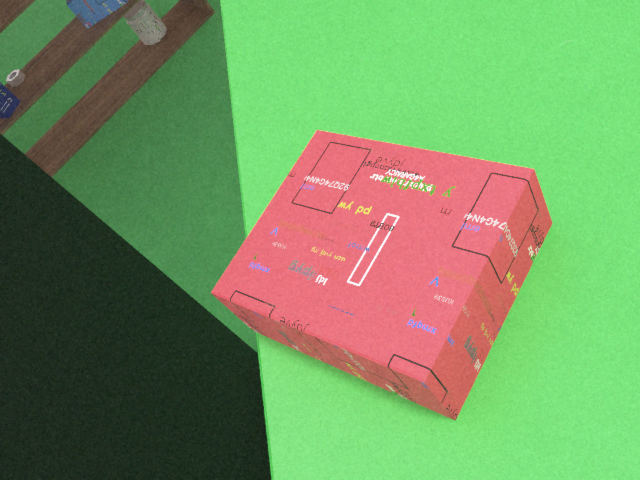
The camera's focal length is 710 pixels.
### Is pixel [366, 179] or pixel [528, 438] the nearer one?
pixel [528, 438]

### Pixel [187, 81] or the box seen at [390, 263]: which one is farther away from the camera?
pixel [187, 81]

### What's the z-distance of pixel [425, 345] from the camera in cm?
20.9

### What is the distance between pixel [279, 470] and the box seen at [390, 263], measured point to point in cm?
8.3

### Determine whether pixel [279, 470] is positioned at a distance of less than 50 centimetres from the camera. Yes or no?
Yes.

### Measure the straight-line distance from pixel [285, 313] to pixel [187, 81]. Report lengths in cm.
163.0

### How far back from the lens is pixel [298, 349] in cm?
26.6

